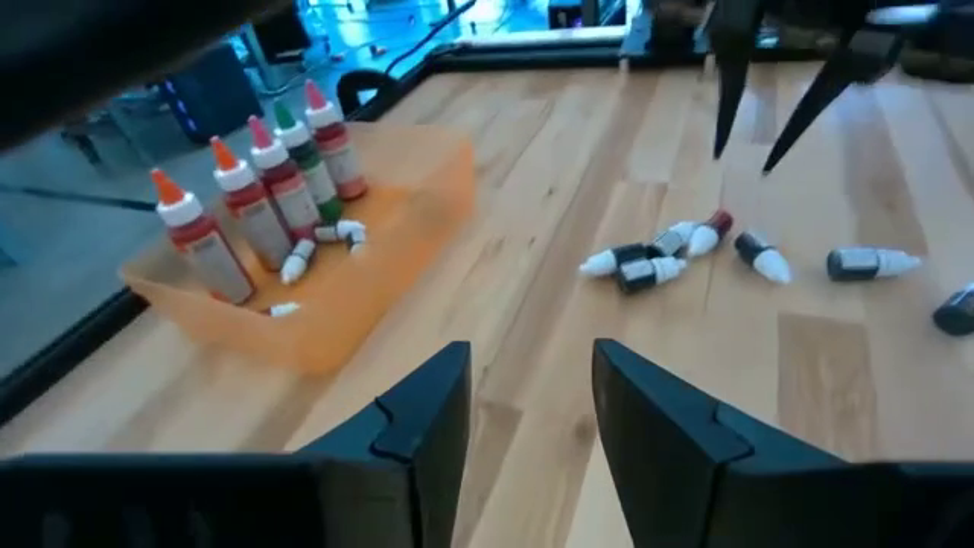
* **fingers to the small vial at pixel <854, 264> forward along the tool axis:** 20.0 cm.
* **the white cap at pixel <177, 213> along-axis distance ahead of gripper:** 25.4 cm.
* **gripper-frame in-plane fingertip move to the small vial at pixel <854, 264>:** Right by 22.1 cm and down by 4.2 cm.
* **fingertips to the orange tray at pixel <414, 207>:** 28.7 cm.
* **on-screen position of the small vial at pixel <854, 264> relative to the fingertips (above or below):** Above.
